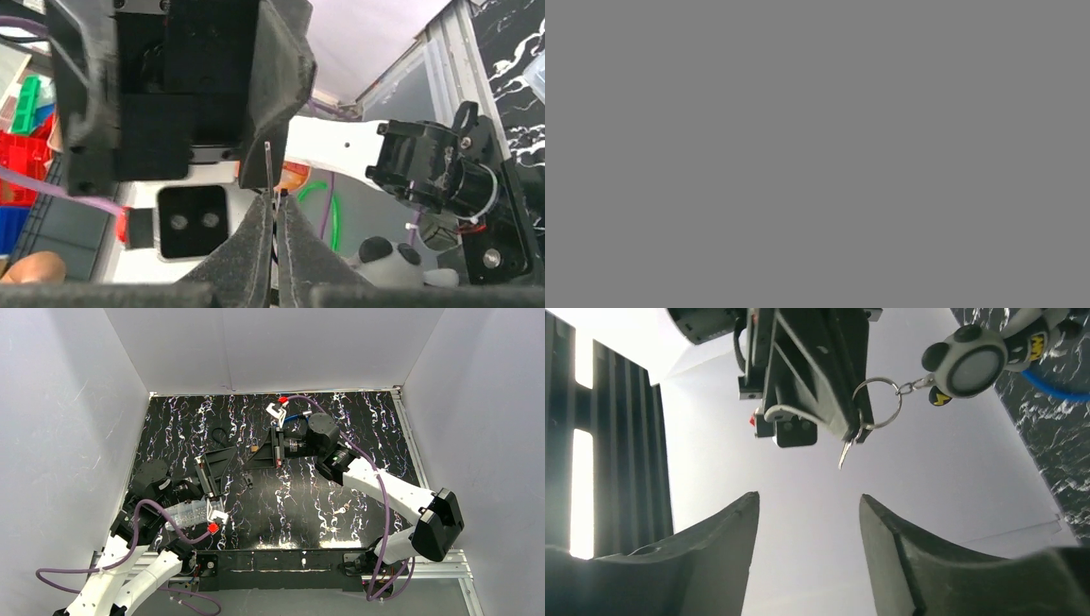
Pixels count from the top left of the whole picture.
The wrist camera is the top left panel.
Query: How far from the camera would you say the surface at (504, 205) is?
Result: About 47.8 centimeters.
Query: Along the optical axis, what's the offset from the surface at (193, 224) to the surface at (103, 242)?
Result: About 190.4 centimeters.
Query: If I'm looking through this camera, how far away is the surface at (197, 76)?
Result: About 20.7 centimeters.
